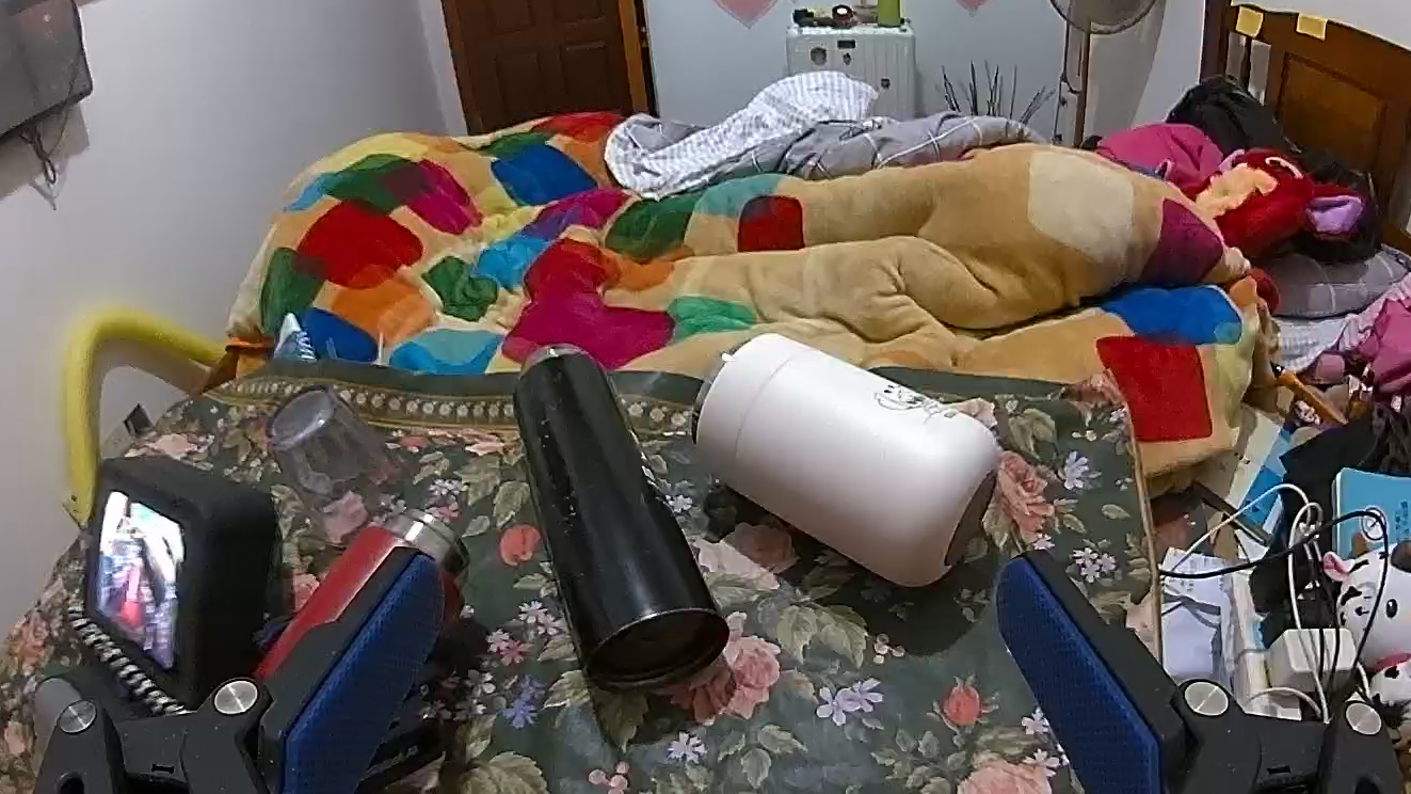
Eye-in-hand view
- Compute the position of the black tumbler relative to the camera in centimetres. Axis convention: x right, y down, z forward.
= -2.6, 8.8, 23.0
